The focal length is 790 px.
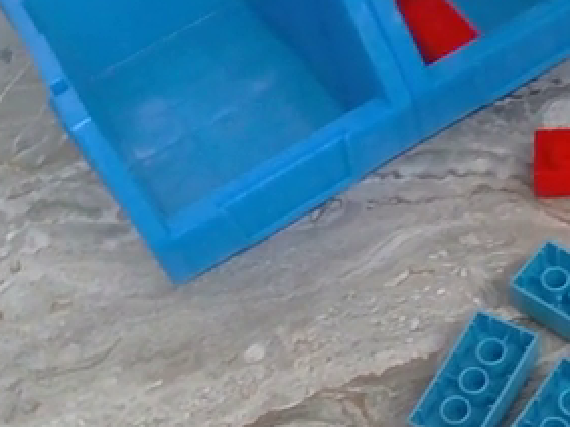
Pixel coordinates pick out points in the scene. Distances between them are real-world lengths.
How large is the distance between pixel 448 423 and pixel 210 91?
291 millimetres

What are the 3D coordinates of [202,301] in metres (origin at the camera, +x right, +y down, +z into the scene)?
(-0.044, 0.048, 0.435)

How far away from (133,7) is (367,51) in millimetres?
221

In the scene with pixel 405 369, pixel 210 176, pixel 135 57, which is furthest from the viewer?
pixel 135 57

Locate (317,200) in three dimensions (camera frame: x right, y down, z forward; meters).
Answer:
(0.018, -0.006, 0.422)

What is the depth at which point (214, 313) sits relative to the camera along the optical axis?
0.43m

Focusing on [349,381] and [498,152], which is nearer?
[349,381]

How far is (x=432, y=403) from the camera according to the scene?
339mm

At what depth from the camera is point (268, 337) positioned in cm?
40.7

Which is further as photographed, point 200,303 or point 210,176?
point 210,176

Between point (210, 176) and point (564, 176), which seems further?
point (210, 176)

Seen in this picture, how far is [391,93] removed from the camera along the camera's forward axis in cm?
40.4

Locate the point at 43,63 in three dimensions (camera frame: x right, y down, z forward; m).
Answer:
(-0.115, -0.072, 0.411)

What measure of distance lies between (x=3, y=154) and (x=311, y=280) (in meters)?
0.26

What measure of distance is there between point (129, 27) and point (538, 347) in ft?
1.19

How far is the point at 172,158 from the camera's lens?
506 mm

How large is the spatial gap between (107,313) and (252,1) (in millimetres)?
240

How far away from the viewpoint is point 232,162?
48.9 cm

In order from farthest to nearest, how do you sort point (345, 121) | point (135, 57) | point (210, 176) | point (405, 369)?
point (135, 57)
point (210, 176)
point (345, 121)
point (405, 369)

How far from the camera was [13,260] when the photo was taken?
0.50 meters

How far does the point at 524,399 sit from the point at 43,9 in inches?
15.17

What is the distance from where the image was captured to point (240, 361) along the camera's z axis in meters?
0.40

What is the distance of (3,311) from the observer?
18.62 inches
